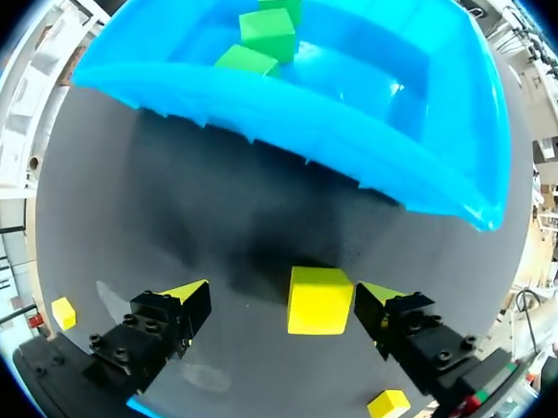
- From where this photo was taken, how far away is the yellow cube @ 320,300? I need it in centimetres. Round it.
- 9 centimetres
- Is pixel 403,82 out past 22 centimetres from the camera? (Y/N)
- N
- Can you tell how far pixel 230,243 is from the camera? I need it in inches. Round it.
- 5 inches
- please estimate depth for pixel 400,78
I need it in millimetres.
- 109 millimetres
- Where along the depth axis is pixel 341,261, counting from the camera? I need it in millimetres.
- 119 millimetres
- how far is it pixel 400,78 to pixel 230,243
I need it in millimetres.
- 172 millimetres
